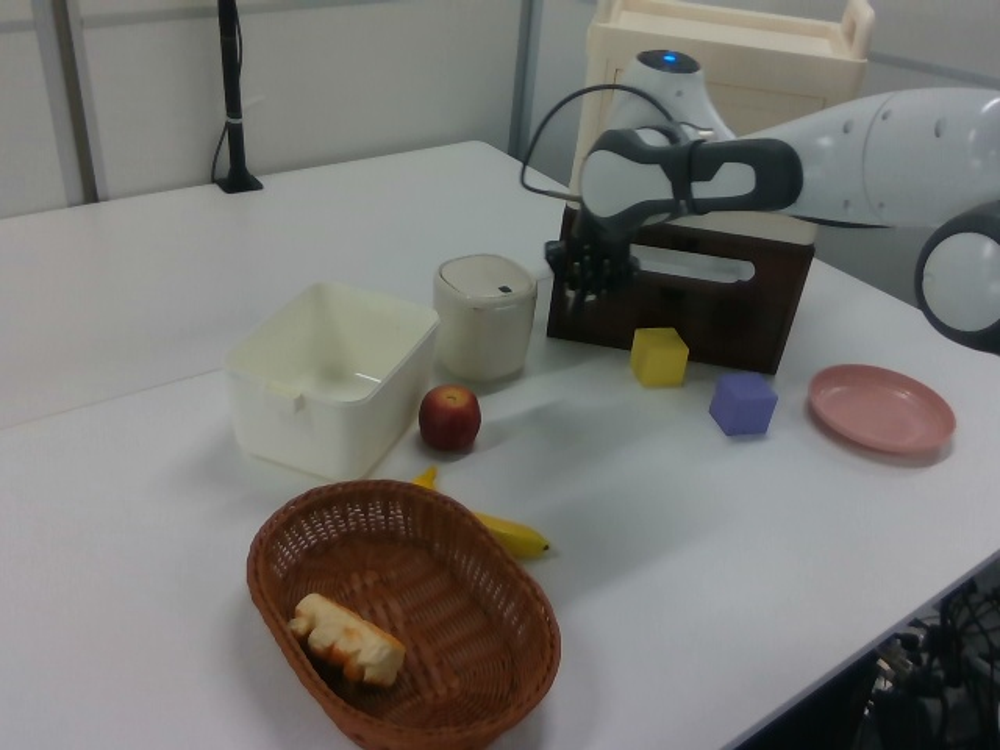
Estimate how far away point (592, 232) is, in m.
1.122
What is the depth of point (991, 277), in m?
0.628
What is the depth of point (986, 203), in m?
0.704
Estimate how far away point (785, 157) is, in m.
0.792
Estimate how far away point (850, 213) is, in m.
0.794
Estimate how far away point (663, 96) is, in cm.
98.3
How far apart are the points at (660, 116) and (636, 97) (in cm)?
3.1
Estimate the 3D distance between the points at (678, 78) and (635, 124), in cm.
6.5
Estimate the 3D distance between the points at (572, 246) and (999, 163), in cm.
55.0
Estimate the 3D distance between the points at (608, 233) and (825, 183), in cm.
35.9
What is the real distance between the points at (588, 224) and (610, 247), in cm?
3.9
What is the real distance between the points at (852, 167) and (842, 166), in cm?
0.8
